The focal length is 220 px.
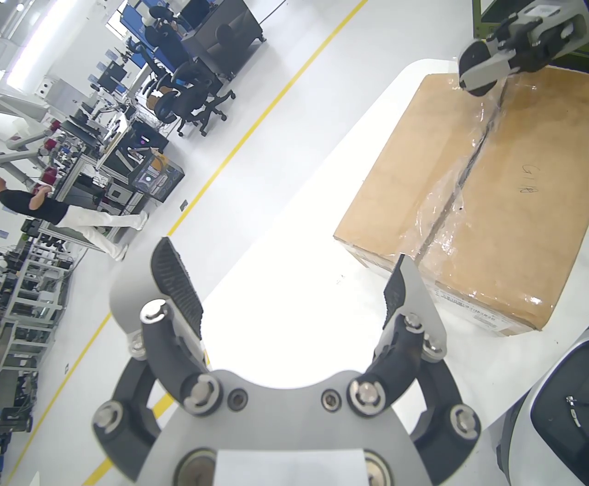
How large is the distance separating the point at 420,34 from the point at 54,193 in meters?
4.068

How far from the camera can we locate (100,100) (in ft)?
14.497

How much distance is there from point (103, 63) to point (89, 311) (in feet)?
17.250

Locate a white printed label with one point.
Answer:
[478, 317]

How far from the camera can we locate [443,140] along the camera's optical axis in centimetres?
28.4

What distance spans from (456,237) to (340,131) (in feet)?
4.965

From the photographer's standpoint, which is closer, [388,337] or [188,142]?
[388,337]

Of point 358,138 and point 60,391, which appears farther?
point 60,391

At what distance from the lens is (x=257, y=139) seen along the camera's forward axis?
2.071 meters

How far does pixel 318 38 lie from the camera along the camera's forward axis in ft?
7.098

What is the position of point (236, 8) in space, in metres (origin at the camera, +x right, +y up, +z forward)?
(-0.603, 2.872, 2.466)

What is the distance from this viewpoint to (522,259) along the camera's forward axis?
198mm

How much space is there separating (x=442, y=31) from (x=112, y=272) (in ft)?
13.405

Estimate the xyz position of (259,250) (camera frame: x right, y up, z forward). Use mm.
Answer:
(-75, -14, 628)

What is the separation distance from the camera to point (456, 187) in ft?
0.840

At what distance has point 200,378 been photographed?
0.200 feet

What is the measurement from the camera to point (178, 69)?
222.6 cm

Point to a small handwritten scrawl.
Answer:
[527, 183]

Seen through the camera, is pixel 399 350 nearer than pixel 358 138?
Yes
